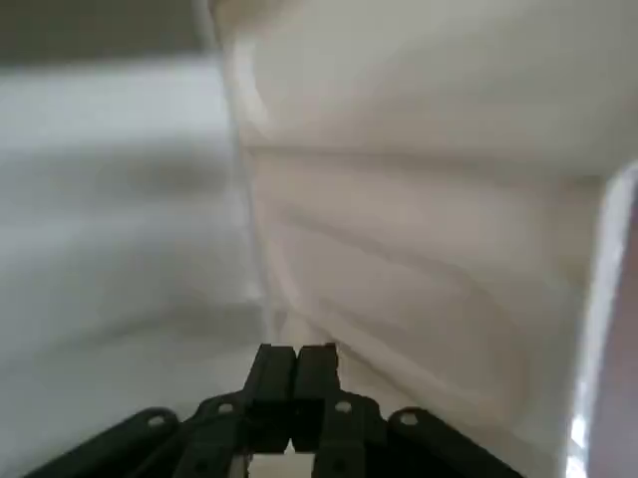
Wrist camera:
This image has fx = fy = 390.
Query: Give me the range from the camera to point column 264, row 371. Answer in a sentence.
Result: The camera is 4.6 inches from point column 264, row 371.
